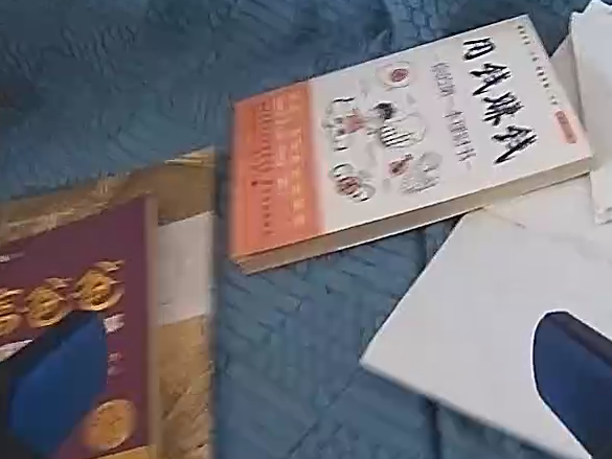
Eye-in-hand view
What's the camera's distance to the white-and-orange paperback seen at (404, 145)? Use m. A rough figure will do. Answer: 0.47 m
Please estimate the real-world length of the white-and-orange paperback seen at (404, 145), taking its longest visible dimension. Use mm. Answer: 216 mm
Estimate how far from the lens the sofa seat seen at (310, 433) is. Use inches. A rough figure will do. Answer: 14 in
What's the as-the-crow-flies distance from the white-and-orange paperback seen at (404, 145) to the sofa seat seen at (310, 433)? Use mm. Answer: 185 mm
